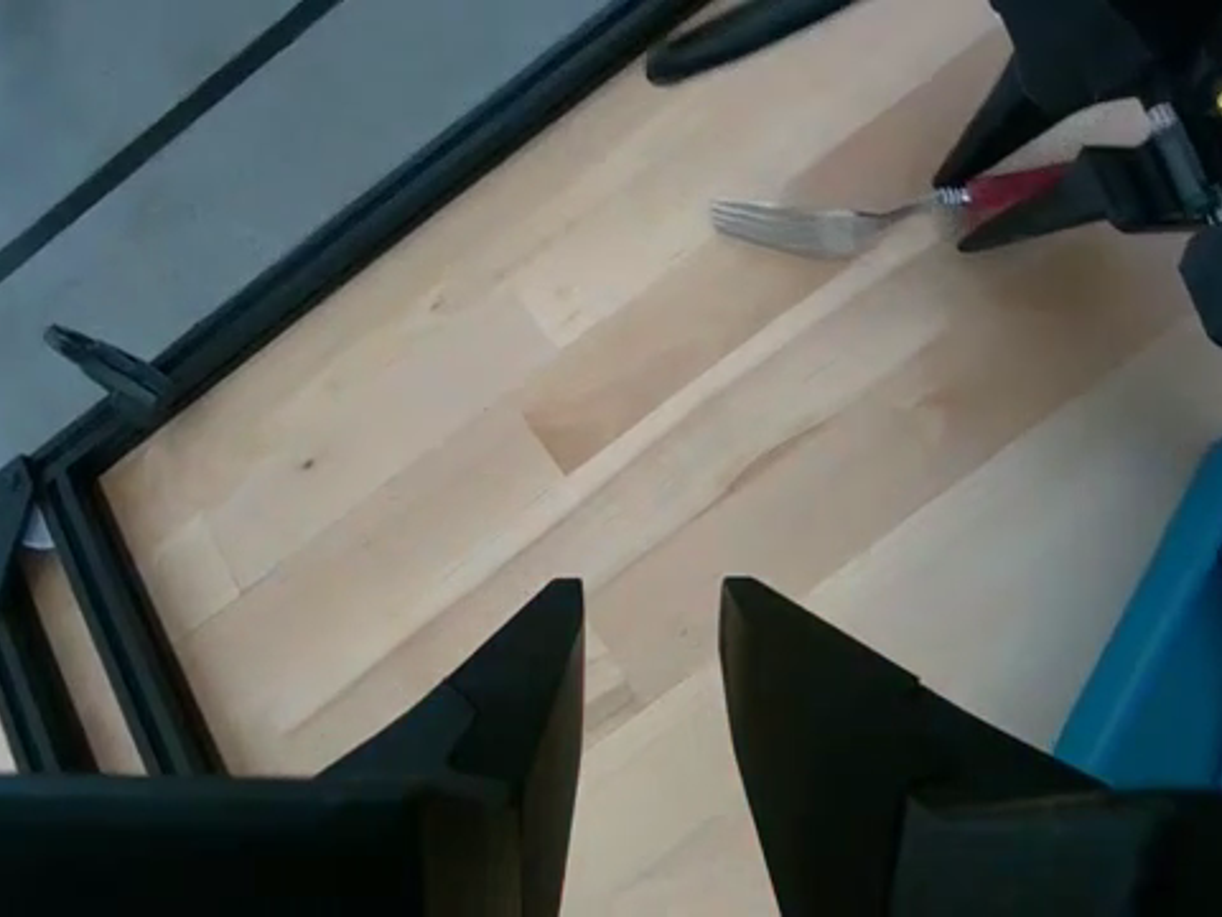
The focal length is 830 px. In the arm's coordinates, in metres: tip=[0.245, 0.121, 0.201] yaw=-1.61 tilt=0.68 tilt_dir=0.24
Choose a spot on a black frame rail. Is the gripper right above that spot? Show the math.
Black frame rail: pixel (47, 482)
Where the gripper would land: (725, 683)
Error right in the picture ≈ -0.307 m
Error up in the picture ≈ 0.093 m
Picture right, in the arm's axes = (cos(yaw), sin(yaw)) = (cos(-1.61), sin(-1.61)) = (-0.039, -0.999)
Picture up, in the arm's axes = (-sin(yaw), cos(yaw)) = (0.999, -0.039)
Move = error right × picture right + error up × picture up = -0.307 × (-0.039, -0.999) + 0.093 × (0.999, -0.039) = (0.105, 0.303) m
Target = tip + move = (0.245, 0.121) + (0.105, 0.303) = (0.350, 0.424) m
Length of the move = √(0.105² + 0.303²) = 0.321 m
Lined up (within 0.02 m)? 0.321 ≥ 0.02, so no
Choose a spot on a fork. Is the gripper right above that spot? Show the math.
Fork: pixel (815, 233)
Where the gripper would land: (725, 683)
Error right in the picture ≈ 0.048 m
Error up in the picture ≈ 0.182 m
Picture right, in the arm's axes = (cos(yaw), sin(yaw)) = (cos(-1.61), sin(-1.61)) = (-0.039, -0.999)
Picture up, in the arm's axes = (-sin(yaw), cos(yaw)) = (0.999, -0.039)
Move = error right × picture right + error up × picture up = 0.048 × (-0.039, -0.999) + 0.182 × (0.999, -0.039) = (0.180, -0.055) m
Target = tip + move = (0.245, 0.121) + (0.180, -0.055) = (0.425, 0.066) m
Length of the move = √(0.180² + (-0.055)²) = 0.188 m
Lined up (within 0.02 m)? 0.188 ≥ 0.02, so no
